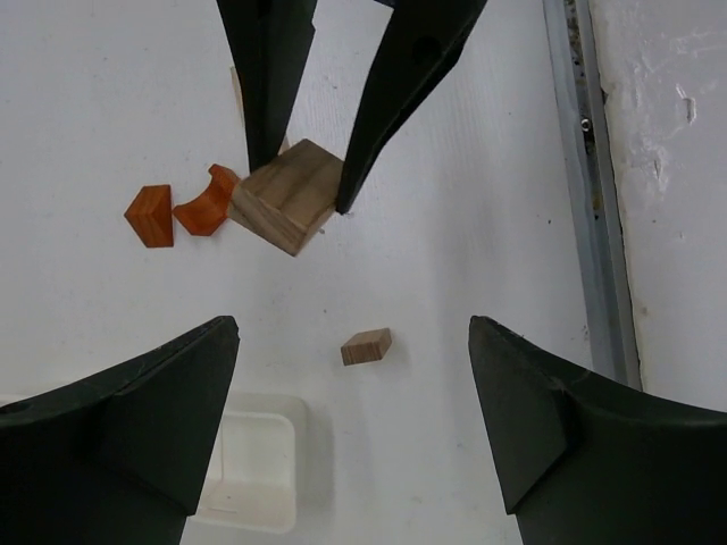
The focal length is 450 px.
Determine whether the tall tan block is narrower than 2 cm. No
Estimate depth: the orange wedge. Approx. 39.2 cm
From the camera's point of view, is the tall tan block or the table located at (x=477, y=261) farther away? The table
